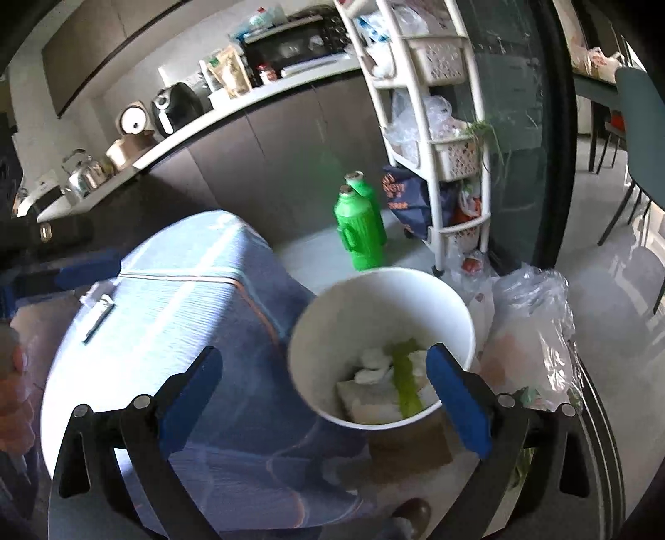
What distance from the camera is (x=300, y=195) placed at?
3.696ft

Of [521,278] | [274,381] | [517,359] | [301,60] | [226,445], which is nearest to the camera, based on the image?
[226,445]

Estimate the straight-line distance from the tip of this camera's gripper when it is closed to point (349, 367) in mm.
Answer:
272

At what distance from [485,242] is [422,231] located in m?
0.240

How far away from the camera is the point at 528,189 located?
47.8 centimetres

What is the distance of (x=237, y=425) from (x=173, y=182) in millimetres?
1183

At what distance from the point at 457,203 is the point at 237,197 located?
3.039ft

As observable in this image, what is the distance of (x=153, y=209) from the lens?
102.8 centimetres

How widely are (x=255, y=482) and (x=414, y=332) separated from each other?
0.300 metres

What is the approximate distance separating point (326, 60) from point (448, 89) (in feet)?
2.012

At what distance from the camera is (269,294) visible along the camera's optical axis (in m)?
0.270

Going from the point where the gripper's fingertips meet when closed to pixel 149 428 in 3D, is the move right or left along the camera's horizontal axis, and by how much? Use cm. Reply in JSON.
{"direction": "left", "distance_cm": 5.3}

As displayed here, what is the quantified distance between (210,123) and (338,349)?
3.405 ft

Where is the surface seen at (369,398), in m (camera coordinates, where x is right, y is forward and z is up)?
(0.058, 0.312, -0.158)

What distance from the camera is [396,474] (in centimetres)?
32.5

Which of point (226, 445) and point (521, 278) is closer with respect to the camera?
point (226, 445)

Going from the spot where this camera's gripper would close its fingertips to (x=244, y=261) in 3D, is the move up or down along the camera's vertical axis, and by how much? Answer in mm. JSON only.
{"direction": "up", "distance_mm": 55}

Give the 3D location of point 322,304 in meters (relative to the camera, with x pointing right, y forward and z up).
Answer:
(-0.004, 0.314, -0.031)

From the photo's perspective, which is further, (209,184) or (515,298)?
(209,184)

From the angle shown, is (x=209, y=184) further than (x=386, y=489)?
Yes

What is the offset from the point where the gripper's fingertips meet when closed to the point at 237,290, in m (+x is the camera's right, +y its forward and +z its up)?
(-0.082, 0.098, 0.026)

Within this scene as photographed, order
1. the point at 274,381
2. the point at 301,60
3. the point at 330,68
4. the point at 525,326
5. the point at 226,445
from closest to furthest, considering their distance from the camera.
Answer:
the point at 226,445, the point at 274,381, the point at 525,326, the point at 330,68, the point at 301,60

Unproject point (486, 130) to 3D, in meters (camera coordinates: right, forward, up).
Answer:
(0.417, 0.480, 0.386)

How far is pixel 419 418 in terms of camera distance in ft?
0.571

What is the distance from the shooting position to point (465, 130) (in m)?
0.517

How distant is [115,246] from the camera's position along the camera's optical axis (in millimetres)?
753

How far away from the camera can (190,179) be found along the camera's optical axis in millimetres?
1004
